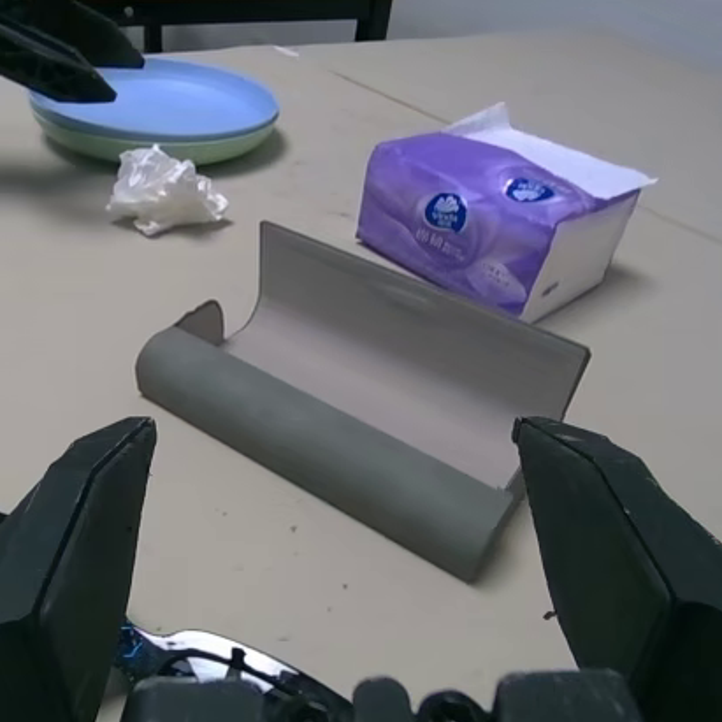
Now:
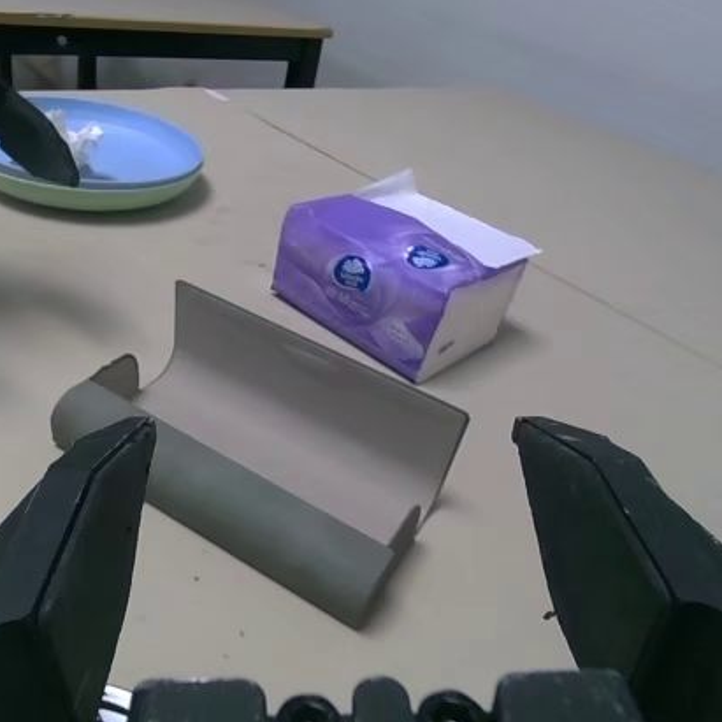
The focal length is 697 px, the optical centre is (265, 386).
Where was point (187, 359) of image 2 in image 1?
[273, 307]
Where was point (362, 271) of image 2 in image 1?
[457, 209]
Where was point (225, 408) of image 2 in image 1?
[315, 356]
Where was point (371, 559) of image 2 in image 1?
[486, 506]
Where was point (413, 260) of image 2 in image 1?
[514, 194]
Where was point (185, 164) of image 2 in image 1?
[260, 114]
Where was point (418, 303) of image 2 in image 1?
[521, 239]
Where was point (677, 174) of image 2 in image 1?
out of view
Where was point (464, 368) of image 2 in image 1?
[569, 312]
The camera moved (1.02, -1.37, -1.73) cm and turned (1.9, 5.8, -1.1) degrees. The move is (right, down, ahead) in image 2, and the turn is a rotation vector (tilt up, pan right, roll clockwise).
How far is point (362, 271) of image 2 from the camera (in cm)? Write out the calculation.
In image 1: (457, 209)
Lens distortion: small
Without the rotation = (457, 209) rotated by (-1.9, -5.8, 1.1) degrees = (385, 240)
Parallax in y = 240 - 271 = -31 px
Pixels from centre = 240 - 386 = -146 px
Depth = (focal length * move down - pixels from centre * move ahead) / parallax = (697 * (-1.37) - (-146) * (-1.73)) / (-31) = (-954.89 - 252.58) / (-31) = -1207.47 / (-31) = 39.0 cm
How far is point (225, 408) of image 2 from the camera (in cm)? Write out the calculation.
In image 1: (315, 356)
Lens distortion: small
Without the rotation = (315, 356) rotated by (-1.9, -5.8, 1.1) degrees = (245, 379)
Parallax in y = 379 - 408 = -29 px
Pixels from centre = 379 - 386 = -7 px
Depth = (focal length * move down - pixels from centre * move ahead) / parallax = (697 * (-1.37) - (-7) * (-1.73)) / (-29) = (-954.89 - 12.11) / (-29) = -967 / (-29) = 33.3 cm
